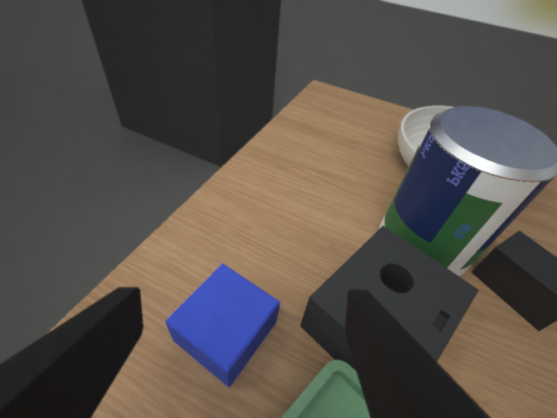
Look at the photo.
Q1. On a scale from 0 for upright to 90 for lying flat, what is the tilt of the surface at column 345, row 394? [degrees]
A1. 90°.

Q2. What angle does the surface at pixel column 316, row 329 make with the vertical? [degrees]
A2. 0°.

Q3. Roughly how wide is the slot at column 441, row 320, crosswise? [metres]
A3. 0.006 meters.

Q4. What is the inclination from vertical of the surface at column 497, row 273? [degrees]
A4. 0°.

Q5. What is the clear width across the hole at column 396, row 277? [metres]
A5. 0.021 meters.

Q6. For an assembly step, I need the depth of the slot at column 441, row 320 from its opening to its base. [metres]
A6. 0.004 meters.

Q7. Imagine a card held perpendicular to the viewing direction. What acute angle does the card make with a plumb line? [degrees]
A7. 46°.

